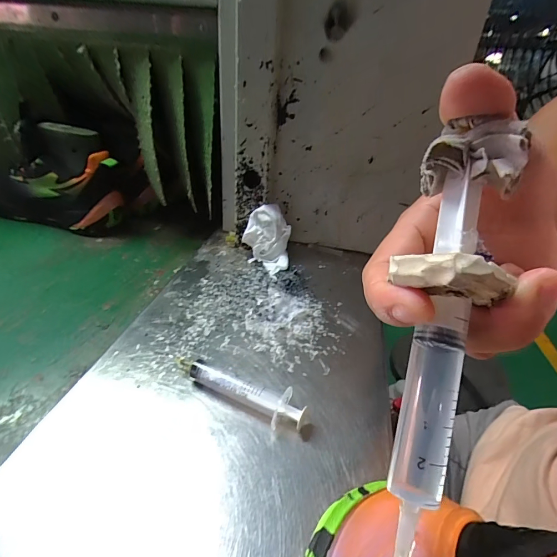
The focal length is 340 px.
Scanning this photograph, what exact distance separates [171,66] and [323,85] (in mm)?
182

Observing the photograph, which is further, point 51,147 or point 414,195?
point 51,147

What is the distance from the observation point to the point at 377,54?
1.166 ft

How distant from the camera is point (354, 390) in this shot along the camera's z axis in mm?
276

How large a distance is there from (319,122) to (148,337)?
0.984 ft

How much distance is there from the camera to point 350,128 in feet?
1.311

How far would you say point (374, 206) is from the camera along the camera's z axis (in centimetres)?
43.7

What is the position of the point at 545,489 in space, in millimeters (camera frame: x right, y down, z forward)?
(197, 156, 253)

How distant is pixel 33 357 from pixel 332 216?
1.190 feet

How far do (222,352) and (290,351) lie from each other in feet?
0.199

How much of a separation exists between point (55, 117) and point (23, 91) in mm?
44

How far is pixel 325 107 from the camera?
1.291 feet

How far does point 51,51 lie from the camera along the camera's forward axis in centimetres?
42.9

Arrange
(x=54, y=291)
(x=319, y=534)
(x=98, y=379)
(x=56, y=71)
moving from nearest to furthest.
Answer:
1. (x=319, y=534)
2. (x=98, y=379)
3. (x=54, y=291)
4. (x=56, y=71)

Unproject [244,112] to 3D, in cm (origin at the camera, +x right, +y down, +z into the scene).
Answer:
(-3.6, -17.9, 37.1)

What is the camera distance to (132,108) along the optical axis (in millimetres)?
459

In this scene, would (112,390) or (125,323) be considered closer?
(112,390)

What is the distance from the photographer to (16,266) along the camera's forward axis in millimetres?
428

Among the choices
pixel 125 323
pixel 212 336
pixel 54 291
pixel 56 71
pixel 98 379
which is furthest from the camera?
pixel 56 71

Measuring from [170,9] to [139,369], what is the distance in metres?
0.355

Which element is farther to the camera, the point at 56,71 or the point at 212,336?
the point at 56,71

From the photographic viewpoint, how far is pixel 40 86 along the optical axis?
0.464 m

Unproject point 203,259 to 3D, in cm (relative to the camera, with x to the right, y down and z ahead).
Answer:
(-9.3, -2.3, 42.9)
